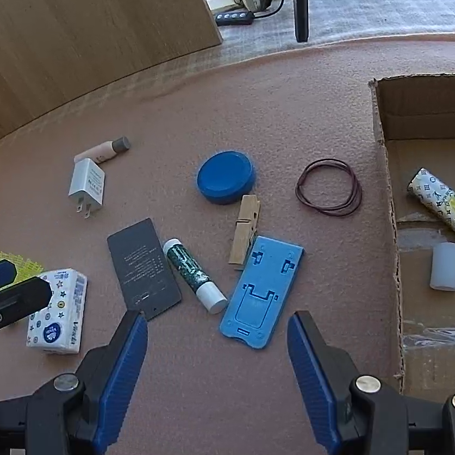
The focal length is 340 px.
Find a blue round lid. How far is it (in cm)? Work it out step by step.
Location: (226, 177)
Endpoints: (203, 194), (250, 160)
Apparent span = √((250 − 203)² + (194 − 160)²) = 58 px
Actual span ≈ 5.0 cm
Distance from the camera = focal length × actual span ÷ apparent span = 340 × 5.0 ÷ 58 = 29.3 cm
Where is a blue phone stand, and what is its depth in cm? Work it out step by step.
Location: (261, 293)
Endpoints: (241, 341), (280, 240)
Apparent span = √((280 − 241)² + (341 − 240)²) = 108 px
Actual span ≈ 7.6 cm
Distance from the camera = focal length × actual span ÷ apparent span = 340 × 7.6 ÷ 108 = 23.9 cm
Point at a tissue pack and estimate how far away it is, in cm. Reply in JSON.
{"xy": [57, 312], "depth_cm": 26.2}
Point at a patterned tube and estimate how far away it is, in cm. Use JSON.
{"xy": [454, 214], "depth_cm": 18.4}
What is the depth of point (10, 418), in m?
0.06
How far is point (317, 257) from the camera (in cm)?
22.9
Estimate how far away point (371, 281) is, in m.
0.21
